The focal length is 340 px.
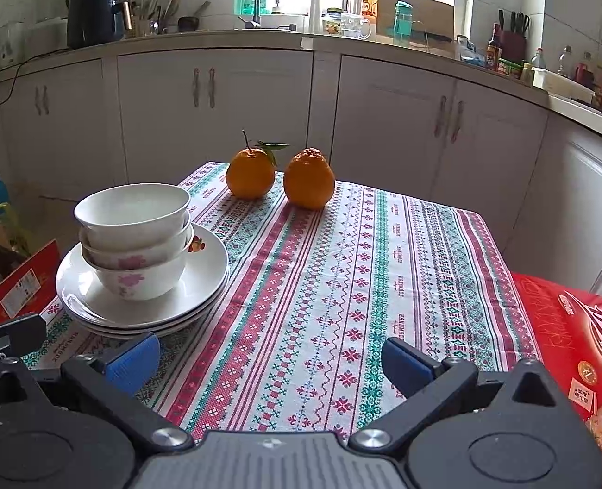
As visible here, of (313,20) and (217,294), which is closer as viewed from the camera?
(217,294)

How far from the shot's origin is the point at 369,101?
1042 millimetres

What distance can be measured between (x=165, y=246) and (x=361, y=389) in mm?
208

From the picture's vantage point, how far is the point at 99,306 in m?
0.296

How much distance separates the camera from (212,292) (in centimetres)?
29.8

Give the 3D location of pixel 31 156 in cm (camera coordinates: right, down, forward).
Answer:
(-134.8, -46.7, 131.4)

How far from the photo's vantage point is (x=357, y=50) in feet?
3.070

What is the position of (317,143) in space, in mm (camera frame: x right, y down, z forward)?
(61, -344, 1149)

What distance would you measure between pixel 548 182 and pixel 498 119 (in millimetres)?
271

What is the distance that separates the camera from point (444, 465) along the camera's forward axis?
0.044m

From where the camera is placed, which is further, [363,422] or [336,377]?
[336,377]

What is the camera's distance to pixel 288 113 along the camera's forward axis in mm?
1106

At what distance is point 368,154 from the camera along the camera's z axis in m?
1.141

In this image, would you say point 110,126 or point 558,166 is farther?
point 110,126

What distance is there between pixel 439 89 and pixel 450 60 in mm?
110

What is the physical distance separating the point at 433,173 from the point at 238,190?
2.743 feet

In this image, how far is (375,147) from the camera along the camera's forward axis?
3.688ft

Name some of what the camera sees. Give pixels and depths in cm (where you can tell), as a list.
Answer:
- red box [585, 357]
- patterned tablecloth [353, 274]: 41.8 cm
